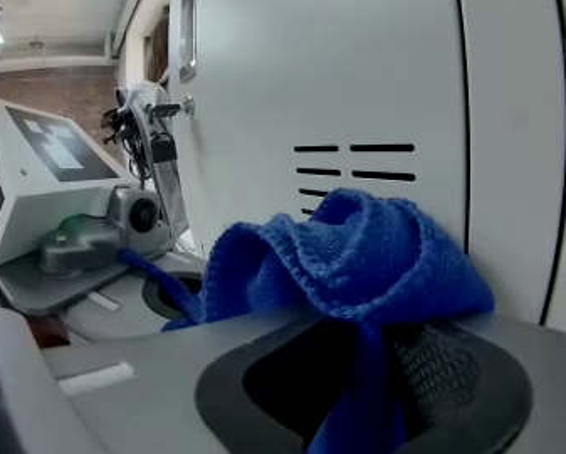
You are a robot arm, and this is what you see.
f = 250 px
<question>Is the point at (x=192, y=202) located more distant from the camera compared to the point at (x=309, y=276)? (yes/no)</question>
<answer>yes</answer>
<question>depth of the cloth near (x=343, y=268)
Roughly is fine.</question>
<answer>8 cm</answer>
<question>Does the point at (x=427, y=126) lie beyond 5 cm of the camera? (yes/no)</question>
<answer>yes</answer>
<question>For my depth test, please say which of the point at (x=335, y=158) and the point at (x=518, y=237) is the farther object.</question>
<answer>the point at (x=335, y=158)</answer>
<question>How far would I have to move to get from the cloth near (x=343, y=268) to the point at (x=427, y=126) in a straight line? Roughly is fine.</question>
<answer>6 cm</answer>
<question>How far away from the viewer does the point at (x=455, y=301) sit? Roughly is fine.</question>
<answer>8 cm</answer>
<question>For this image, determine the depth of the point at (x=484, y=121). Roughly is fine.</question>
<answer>5 cm</answer>
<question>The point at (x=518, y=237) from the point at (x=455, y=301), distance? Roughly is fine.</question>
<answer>3 cm</answer>
